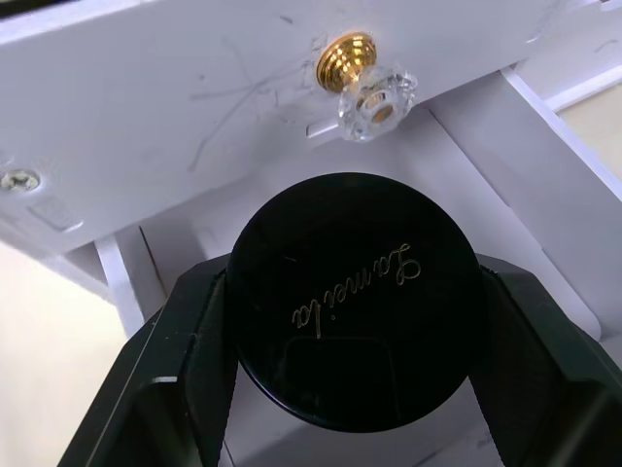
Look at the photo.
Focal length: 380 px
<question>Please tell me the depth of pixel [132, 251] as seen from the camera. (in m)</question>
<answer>0.127 metres</answer>
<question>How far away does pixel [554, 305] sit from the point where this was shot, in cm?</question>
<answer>6.5 centimetres</answer>
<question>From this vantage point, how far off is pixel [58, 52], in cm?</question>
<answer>6.7 centimetres</answer>
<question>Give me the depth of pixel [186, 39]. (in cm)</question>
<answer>7.5 centimetres</answer>
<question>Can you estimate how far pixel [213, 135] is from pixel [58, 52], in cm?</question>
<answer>3.8 centimetres</answer>
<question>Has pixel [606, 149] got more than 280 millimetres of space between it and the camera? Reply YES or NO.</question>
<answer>NO</answer>
